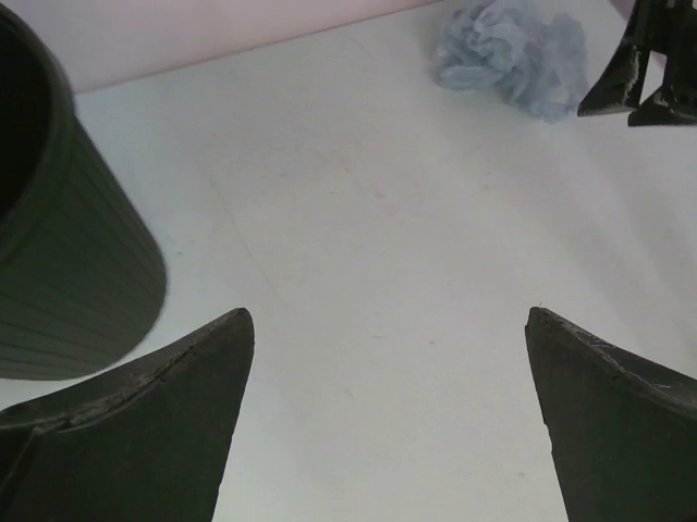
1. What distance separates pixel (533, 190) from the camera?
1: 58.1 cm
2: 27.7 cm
1
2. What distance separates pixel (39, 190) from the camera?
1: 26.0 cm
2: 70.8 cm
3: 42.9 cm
1
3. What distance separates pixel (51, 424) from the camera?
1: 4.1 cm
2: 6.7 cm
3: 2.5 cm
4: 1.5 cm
2
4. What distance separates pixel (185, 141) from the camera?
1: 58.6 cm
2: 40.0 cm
1
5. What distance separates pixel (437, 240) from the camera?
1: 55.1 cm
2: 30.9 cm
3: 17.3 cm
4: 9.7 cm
1
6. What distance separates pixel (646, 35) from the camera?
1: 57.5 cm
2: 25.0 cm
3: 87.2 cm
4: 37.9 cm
4
